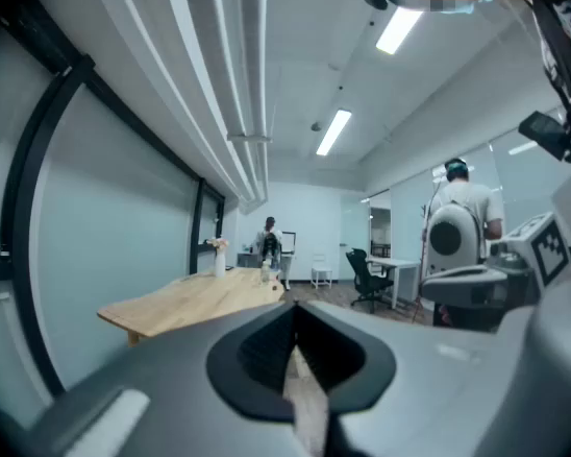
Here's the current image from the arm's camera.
which one is more distant point x=165, y=209 or point x=324, y=188
The farther one is point x=324, y=188.
Distance of point x=155, y=146 from camera < 2 m? Answer yes or no.
Yes.
Tell me the distance from the camera to point x=426, y=184. [m]
Point x=426, y=184 sits about 2.13 m away.
depth from camera for point x=218, y=216
[m]
Maybe 2.75 m.
Are the camera and point x=196, y=301 more than 2 m apart? Answer yes or no.
No.
depth of point x=146, y=231
[m]
Approximately 1.07 m.
Find the distance between point x=426, y=184 and point x=196, y=301. [m]
About 3.48 m apart.
